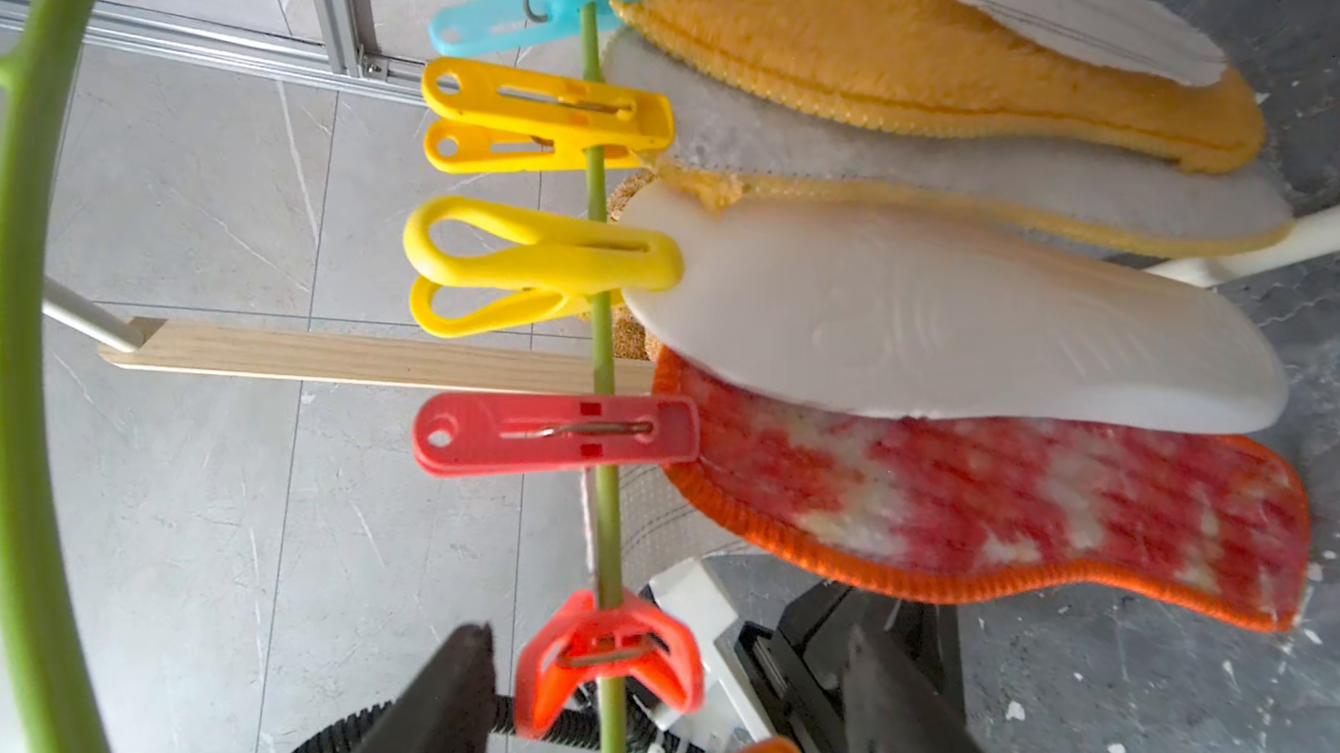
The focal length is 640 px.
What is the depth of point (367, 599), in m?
0.70
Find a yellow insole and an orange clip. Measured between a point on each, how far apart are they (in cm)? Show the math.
Yellow insole: at (795, 15), depth: about 17.6 cm
Orange clip: at (591, 642), depth: about 11.4 cm
Gap across the image: about 13.8 cm
Depth gap = 17.6 - 11.4 = 6.2 cm
Distance = sqrt(gap across the image^2 + depth gap^2) = sqrt(13.8^2 + 6.2^2) = 15.1 cm
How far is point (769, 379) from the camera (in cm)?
14.4
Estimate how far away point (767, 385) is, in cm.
14.3
